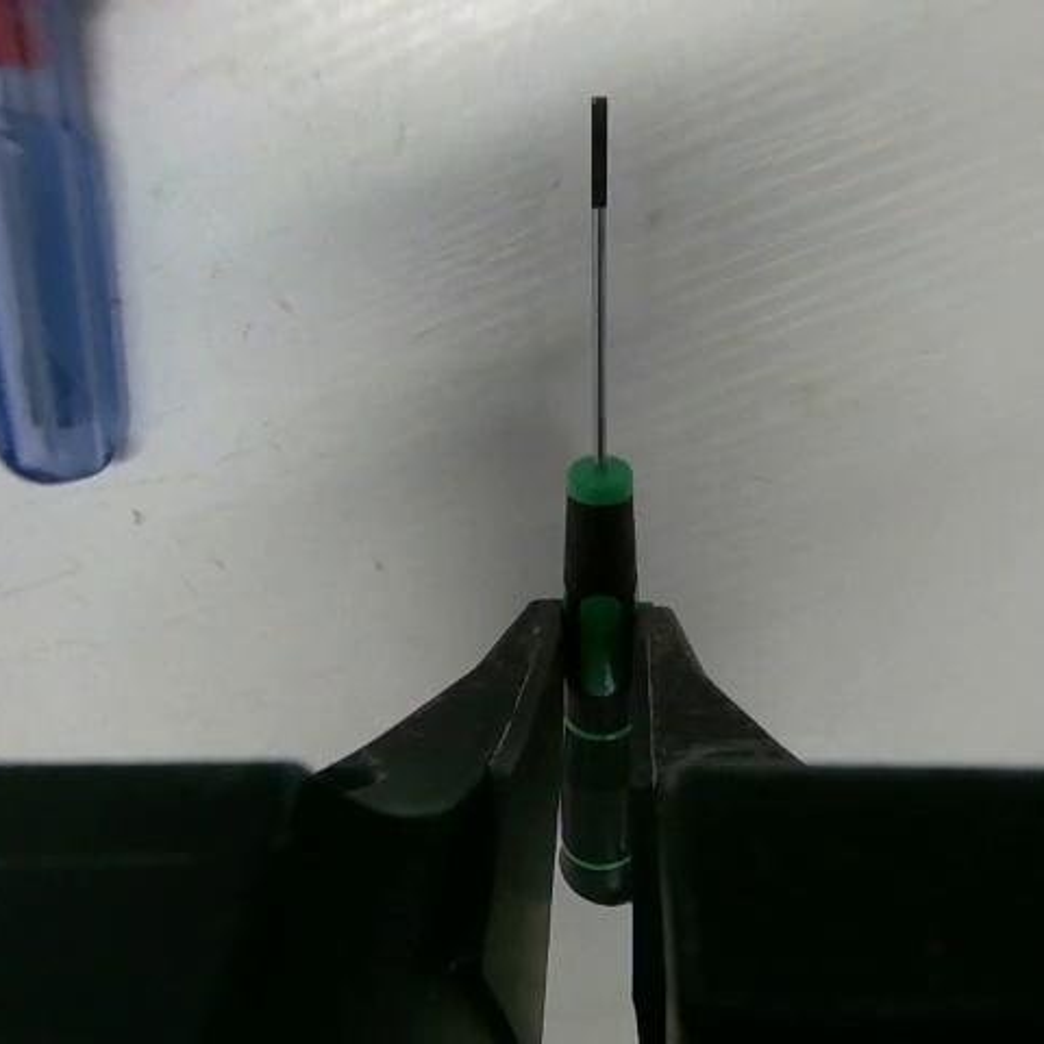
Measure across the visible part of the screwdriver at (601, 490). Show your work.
Actual size ≈ 14.3 cm
Opposite edges: (595, 901), (607, 103)
Size in the image = sqrt((607 - 595)^2 + (901 - 103)^2) = 798 px
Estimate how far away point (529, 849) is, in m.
0.091
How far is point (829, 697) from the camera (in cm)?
20.6
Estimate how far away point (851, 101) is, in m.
0.141
